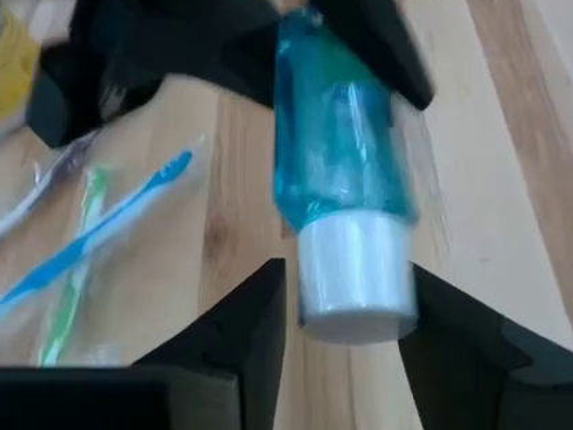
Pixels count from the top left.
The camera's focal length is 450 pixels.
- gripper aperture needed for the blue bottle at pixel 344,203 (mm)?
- 31 millimeters
